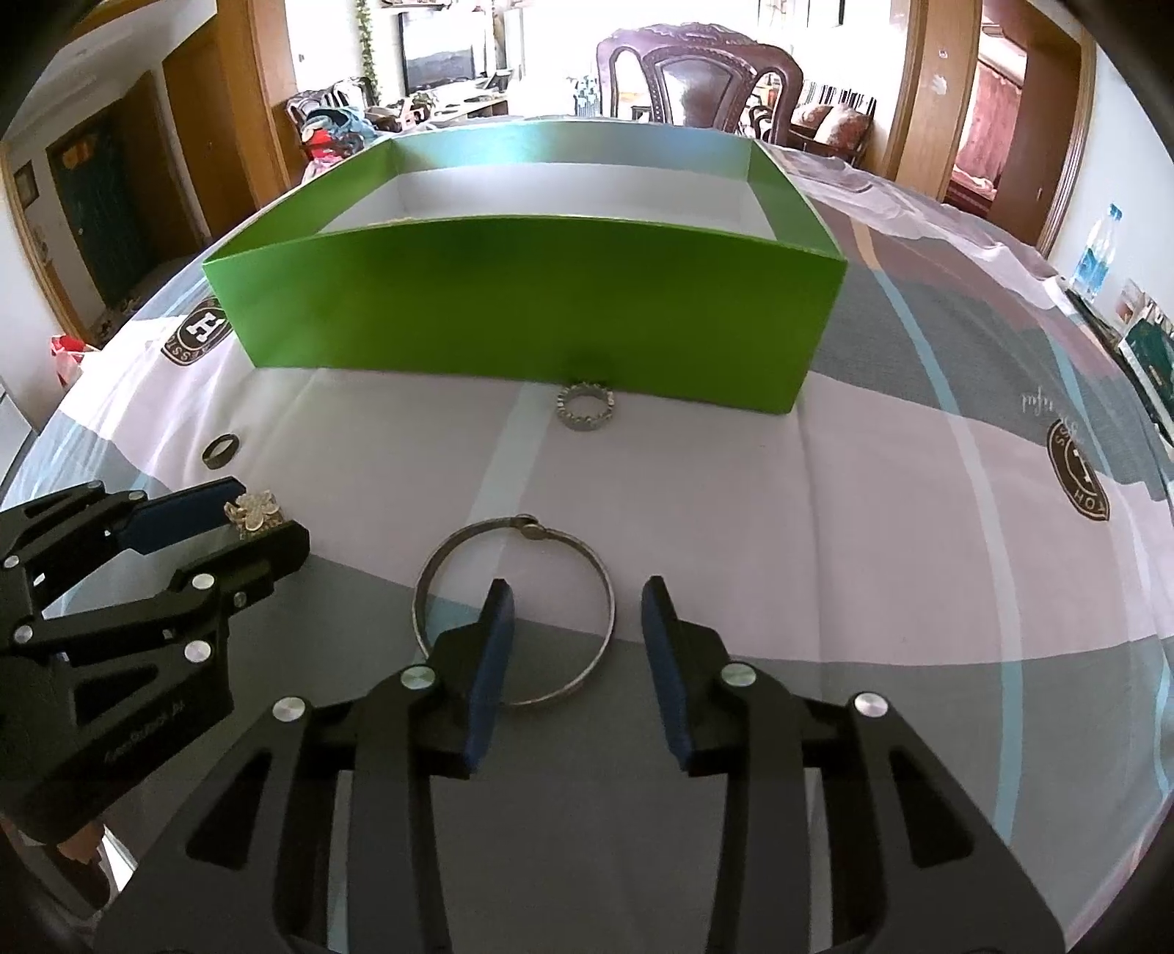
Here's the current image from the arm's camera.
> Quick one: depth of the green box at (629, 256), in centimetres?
Maybe 13.0 cm.
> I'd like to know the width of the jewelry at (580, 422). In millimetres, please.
My estimate is 22 mm.
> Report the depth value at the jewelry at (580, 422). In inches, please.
Depth: 6.6 in.
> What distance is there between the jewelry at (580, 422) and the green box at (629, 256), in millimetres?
Estimated: 64 mm.
